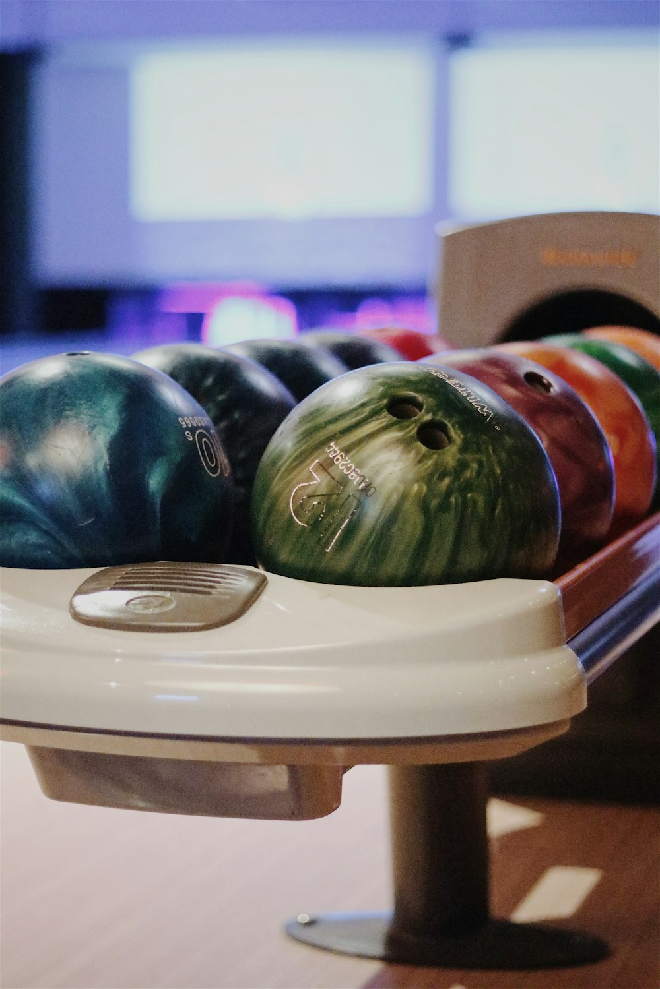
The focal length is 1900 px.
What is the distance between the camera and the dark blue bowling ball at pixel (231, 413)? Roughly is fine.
The dark blue bowling ball at pixel (231, 413) sits about 1.6 m away.

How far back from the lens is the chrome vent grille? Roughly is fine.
Roughly 1.3 m from the viewpoint.

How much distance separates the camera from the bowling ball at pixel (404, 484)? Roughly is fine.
Looks like 1.3 m.

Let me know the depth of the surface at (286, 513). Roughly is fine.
The surface at (286, 513) sits about 1.4 m away.

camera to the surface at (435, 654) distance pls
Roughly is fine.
1.2 m.

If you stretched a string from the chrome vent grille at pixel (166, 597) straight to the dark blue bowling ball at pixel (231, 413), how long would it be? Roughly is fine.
About 0.3 m.

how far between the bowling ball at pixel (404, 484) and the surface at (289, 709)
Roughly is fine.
My estimate is 0.2 m.

